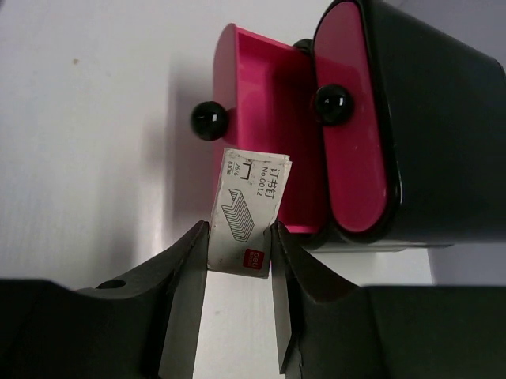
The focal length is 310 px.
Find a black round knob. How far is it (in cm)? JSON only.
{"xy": [209, 116], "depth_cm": 22.8}
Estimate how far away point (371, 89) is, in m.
0.207
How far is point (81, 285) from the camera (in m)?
0.253
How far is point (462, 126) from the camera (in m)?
0.241
